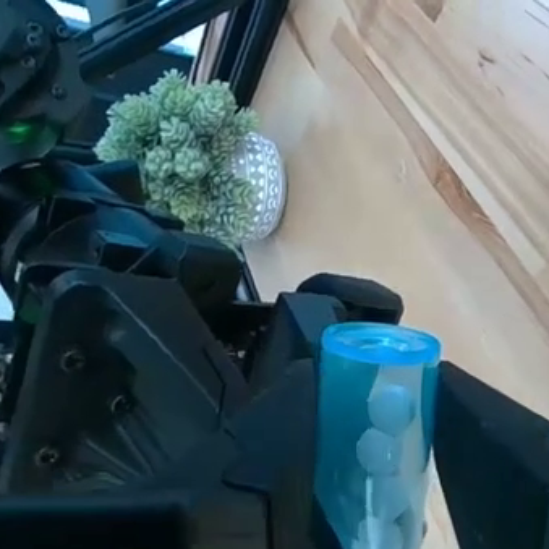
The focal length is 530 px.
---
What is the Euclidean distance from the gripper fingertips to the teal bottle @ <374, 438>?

about 1.5 cm

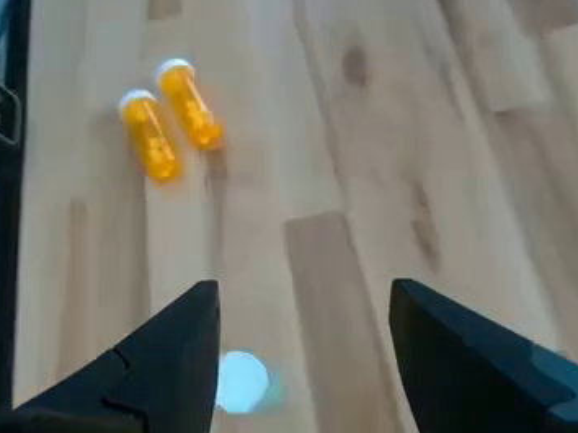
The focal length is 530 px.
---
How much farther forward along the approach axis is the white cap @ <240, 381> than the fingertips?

about 15.1 cm

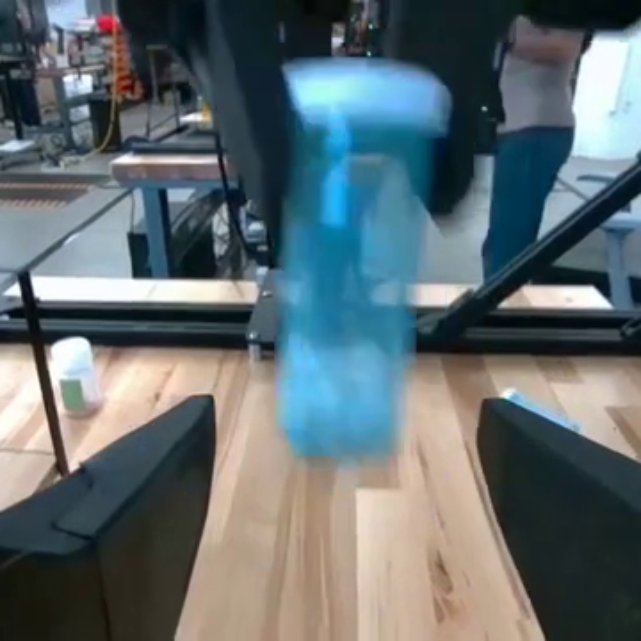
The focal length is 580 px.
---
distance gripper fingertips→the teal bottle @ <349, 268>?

about 3.0 cm

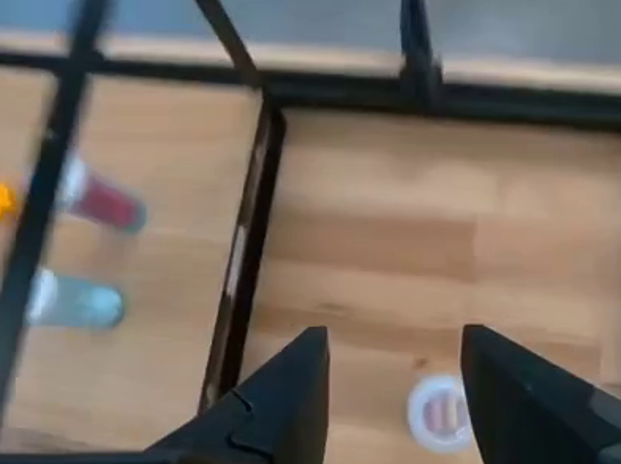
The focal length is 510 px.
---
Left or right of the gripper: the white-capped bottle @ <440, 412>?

right

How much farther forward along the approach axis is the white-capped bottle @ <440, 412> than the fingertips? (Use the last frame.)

about 14.0 cm

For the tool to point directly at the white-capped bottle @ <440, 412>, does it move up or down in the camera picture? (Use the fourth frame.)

down

